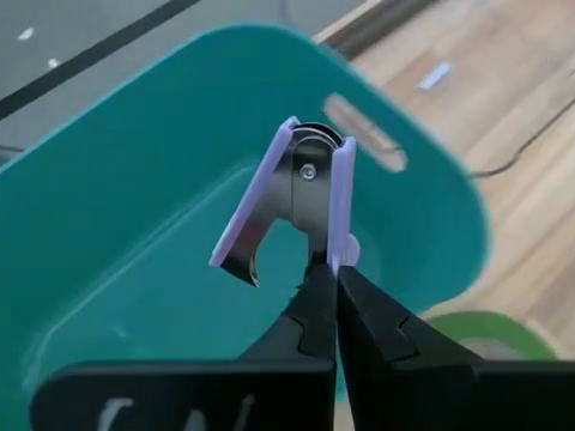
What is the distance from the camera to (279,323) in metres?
0.071

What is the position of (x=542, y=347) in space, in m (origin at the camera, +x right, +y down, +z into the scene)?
(0.166, 0.086, 0.244)

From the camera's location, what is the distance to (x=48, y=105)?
52.12 inches

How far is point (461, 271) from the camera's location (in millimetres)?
181

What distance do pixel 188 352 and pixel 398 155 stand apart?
0.616 ft

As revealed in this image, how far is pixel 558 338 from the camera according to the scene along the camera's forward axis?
0.269m

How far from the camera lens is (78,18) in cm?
144.9

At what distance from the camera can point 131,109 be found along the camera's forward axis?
204mm

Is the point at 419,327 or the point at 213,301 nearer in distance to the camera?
the point at 419,327

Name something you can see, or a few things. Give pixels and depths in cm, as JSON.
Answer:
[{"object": "lilac stapler remover", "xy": [297, 196], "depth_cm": 10.3}]

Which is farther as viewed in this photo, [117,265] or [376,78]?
[376,78]

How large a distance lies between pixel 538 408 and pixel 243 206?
8.4 cm

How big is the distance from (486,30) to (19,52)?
5.207ft

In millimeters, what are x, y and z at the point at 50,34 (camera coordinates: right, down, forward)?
(-853, -655, 1424)

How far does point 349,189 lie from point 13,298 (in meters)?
0.223

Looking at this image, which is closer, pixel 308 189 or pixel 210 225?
pixel 308 189

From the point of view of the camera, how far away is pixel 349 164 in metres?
0.098

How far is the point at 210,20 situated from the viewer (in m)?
1.447
